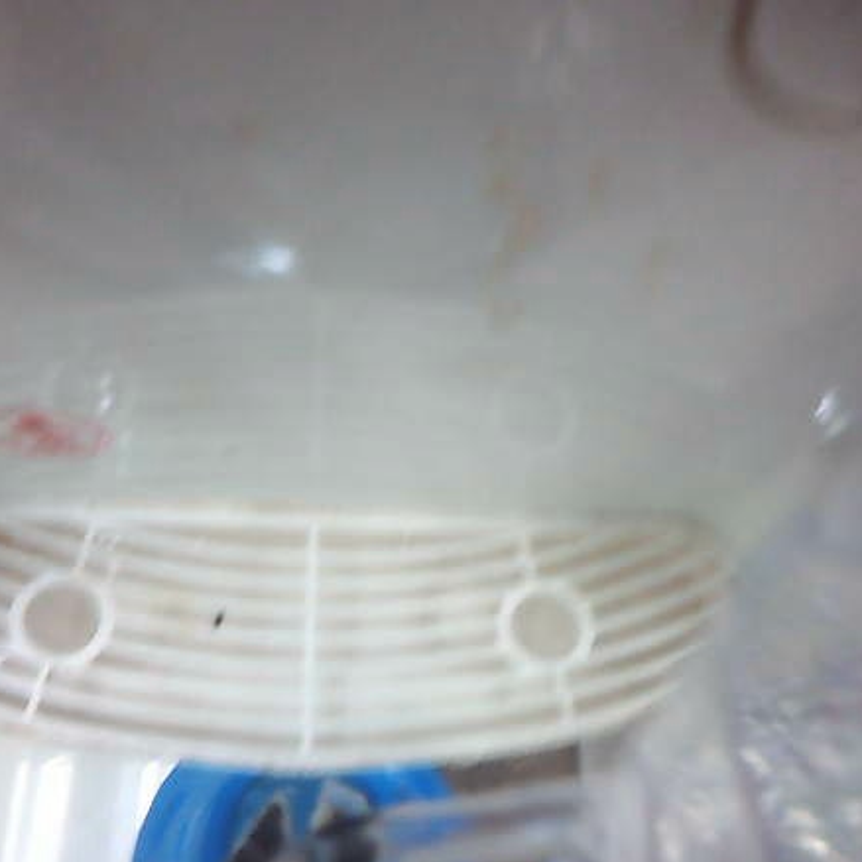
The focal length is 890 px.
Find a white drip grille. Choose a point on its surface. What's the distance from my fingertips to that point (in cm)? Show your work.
Where the fingertips would meet: pixel (297, 833), depth ≈ 9.5 cm
White drip grille: pixel (239, 638), depth ≈ 22.1 cm
Ahead = object depth - fingertip depth = 22.1 - 9.5 = 12.6 cm
Right of the fingertips ≈ -2.7 cm
Down from the fingertips ≈ 0.3 cm
Straight-line distance = √(ahead² + right² + down²) = √(12.6² + (-2.7)² + 0.3²) = 12.9 cm
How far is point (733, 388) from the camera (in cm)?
15.5
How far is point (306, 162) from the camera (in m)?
0.096
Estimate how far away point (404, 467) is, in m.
0.198
